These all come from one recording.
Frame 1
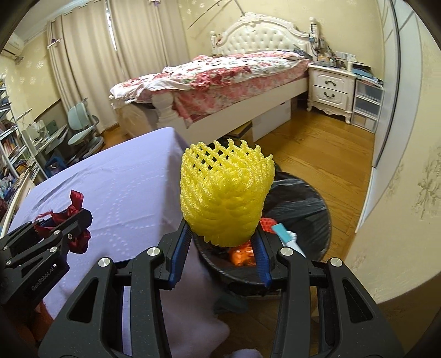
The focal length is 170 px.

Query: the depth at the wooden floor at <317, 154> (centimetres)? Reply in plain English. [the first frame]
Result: The scene depth at the wooden floor at <317, 154> is 111.6 centimetres.
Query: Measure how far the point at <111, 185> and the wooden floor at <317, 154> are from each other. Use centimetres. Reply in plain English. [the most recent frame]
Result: distance from the point at <111, 185> to the wooden floor at <317, 154> is roughly 126.6 centimetres
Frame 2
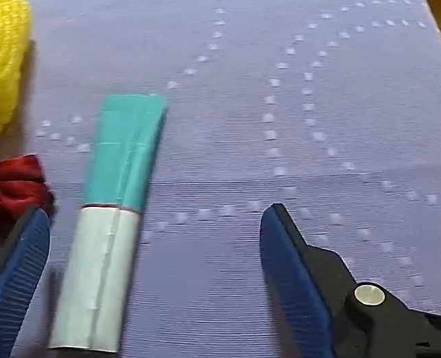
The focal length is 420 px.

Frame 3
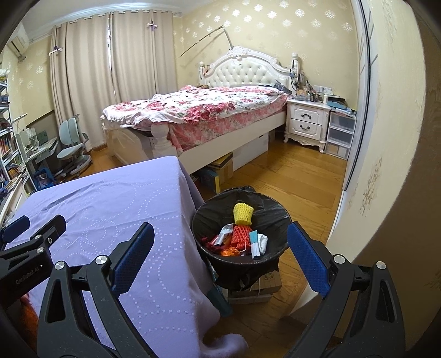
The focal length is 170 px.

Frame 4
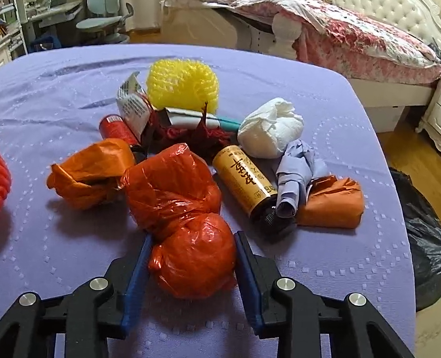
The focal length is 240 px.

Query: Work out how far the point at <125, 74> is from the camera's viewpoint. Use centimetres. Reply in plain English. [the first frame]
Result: Along the camera's viewing axis, the point at <125, 74> is 214.4 centimetres out.
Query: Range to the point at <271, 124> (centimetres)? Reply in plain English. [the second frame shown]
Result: The photo places the point at <271, 124> at a depth of 14.8 centimetres.
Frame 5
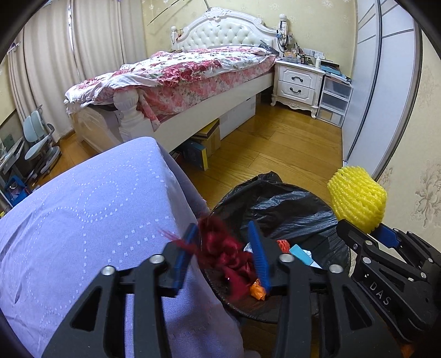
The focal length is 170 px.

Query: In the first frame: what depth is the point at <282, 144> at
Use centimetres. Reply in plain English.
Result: Looking through the camera, the point at <282, 144> is about 126.2 centimetres away.
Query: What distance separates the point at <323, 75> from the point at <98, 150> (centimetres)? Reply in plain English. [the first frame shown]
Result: Straight-line distance, the point at <323, 75> to the point at <98, 150>: 292.4 centimetres.
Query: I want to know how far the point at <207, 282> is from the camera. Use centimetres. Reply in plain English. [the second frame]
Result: The point at <207, 282> appears at a camera distance of 12.3 centimetres.
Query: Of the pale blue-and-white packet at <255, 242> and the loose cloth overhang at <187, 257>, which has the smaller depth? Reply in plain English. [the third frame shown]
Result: Of the pale blue-and-white packet at <255, 242> and the loose cloth overhang at <187, 257>, the shallower in depth is the loose cloth overhang.
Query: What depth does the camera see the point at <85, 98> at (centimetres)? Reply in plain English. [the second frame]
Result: Judging by eye, the point at <85, 98> is 15.8 centimetres from the camera.
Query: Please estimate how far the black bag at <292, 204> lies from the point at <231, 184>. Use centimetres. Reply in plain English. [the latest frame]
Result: The vector from the black bag at <292, 204> to the point at <231, 184> has a length of 65.5 centimetres.
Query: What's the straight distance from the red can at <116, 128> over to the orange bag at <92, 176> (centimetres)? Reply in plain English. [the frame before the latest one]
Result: In the real scene, the red can at <116, 128> and the orange bag at <92, 176> are separated by 6.2 centimetres, point to point.
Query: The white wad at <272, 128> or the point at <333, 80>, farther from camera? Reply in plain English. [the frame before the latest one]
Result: In terms of distance to the camera, between the white wad at <272, 128> and the point at <333, 80> the larger belongs to the point at <333, 80>.
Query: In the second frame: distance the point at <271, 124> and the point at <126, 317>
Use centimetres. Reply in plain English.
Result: The point at <271, 124> and the point at <126, 317> sit about 8.1 centimetres from each other.
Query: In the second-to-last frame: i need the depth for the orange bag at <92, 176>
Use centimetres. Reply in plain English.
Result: The distance from the camera to the orange bag at <92, 176> is 12.6 centimetres.
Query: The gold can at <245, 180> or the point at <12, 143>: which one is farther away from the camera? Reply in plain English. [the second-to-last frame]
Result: Of the gold can at <245, 180> and the point at <12, 143>, the one with the larger depth is the point at <12, 143>.
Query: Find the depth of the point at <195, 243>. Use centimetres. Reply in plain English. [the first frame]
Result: The distance from the camera to the point at <195, 243> comes out to 28.0 centimetres.
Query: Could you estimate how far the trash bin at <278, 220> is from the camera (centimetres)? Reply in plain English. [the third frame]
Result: Looking through the camera, the trash bin at <278, 220> is about 45.0 centimetres away.
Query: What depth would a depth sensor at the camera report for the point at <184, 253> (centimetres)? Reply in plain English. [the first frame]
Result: The scene depth at the point at <184, 253> is 8.7 centimetres.
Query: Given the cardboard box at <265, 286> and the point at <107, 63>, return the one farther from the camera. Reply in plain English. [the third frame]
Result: Ranking the cardboard box at <265, 286> and the point at <107, 63> by depth, the farther comes out as the point at <107, 63>.
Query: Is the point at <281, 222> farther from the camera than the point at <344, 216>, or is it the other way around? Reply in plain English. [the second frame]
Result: Between the point at <344, 216> and the point at <281, 222>, the one that lies farther from the camera is the point at <344, 216>.
